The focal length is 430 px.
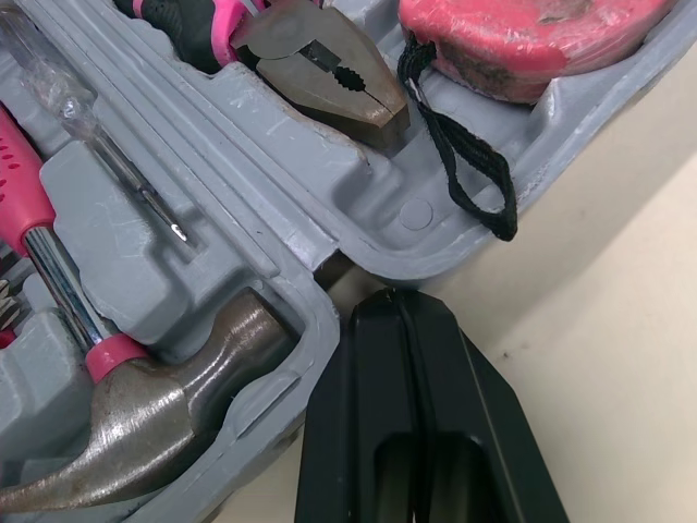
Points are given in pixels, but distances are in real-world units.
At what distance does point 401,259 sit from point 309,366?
2.8cm

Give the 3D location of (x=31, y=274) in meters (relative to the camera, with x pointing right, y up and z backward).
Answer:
(-0.092, -0.004, -0.122)

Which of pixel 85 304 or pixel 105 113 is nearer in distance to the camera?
pixel 85 304

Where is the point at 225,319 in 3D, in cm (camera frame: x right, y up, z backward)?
(-2.8, -1.3, -9.7)

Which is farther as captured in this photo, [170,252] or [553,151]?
[170,252]

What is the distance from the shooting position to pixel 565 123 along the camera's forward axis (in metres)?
0.084

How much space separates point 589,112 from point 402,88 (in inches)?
1.68

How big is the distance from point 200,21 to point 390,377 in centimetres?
11.3

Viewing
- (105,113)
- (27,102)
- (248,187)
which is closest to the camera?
(248,187)

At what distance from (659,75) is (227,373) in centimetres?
11.4

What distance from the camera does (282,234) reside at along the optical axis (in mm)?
97

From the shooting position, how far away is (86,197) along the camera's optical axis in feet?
0.380

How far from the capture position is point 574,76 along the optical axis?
8.9 centimetres

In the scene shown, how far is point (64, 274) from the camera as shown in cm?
11.2

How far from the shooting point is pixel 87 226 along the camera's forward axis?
4.44 inches

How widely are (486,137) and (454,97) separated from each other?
0.048ft

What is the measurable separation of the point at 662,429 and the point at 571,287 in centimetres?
3.2

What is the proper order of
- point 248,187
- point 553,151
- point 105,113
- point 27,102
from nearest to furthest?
1. point 553,151
2. point 248,187
3. point 105,113
4. point 27,102

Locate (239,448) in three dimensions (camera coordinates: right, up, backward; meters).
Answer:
(-0.021, -0.036, -0.082)

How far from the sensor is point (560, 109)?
8.7 centimetres

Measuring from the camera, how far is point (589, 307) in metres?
0.092

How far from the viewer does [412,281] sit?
3.27 inches
